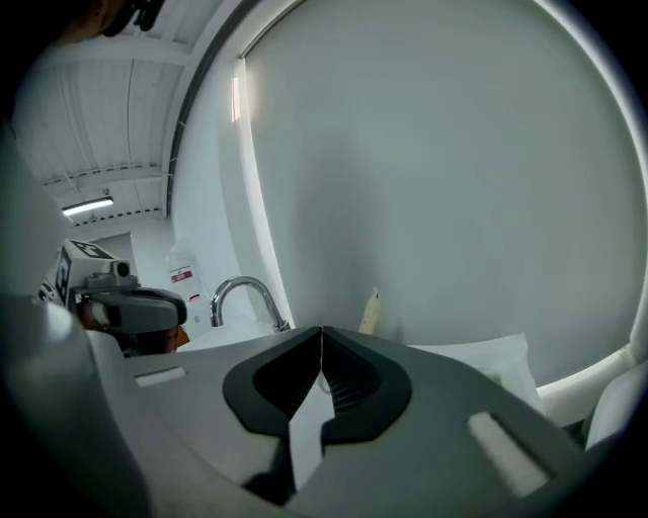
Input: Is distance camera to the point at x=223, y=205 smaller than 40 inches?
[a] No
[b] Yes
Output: [b]
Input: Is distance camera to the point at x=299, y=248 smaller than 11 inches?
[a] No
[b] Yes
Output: [a]
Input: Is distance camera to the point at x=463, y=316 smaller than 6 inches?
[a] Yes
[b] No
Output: [b]
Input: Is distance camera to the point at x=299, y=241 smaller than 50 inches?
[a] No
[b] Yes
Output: [b]
